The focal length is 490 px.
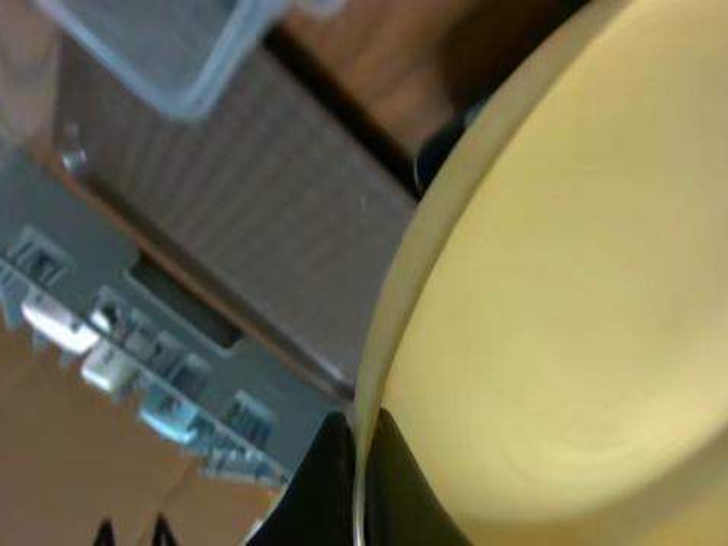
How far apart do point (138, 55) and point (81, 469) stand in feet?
3.39

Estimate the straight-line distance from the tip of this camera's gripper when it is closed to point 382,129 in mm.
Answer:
208

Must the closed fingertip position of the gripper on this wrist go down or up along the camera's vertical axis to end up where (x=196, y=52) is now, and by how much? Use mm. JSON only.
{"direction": "up", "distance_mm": 104}

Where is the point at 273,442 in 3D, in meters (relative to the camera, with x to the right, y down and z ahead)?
(-0.108, 0.201, 0.582)

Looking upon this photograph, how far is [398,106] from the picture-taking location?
254 millimetres

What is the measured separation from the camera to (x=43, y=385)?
0.94 meters

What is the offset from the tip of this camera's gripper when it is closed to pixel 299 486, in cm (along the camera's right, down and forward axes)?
(-0.6, -0.5, -2.8)

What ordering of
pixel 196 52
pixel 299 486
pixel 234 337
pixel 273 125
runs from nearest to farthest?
pixel 299 486
pixel 196 52
pixel 273 125
pixel 234 337

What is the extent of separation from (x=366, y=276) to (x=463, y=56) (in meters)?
0.19

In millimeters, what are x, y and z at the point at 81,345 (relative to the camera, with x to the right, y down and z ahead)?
(-379, 97, 644)

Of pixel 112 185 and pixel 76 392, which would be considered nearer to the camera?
pixel 112 185

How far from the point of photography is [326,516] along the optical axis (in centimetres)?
6.0

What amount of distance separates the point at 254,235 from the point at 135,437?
809mm

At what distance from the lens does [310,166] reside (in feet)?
1.03

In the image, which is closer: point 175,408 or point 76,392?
point 175,408

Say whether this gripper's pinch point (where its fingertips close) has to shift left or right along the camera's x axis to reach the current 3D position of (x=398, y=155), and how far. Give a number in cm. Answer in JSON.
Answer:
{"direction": "right", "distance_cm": 2.2}

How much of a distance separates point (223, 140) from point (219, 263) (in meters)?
0.17

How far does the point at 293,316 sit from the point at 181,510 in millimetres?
785

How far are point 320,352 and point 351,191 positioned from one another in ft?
0.82

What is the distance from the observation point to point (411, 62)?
23.2 centimetres

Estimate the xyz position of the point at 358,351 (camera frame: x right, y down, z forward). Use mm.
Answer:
(-5, 75, 475)

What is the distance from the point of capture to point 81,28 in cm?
16.1

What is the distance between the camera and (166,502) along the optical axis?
1.02m

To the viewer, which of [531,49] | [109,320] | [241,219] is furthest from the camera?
[109,320]

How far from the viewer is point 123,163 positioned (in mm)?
421

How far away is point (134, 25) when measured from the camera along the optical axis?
164mm

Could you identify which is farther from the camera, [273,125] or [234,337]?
[234,337]
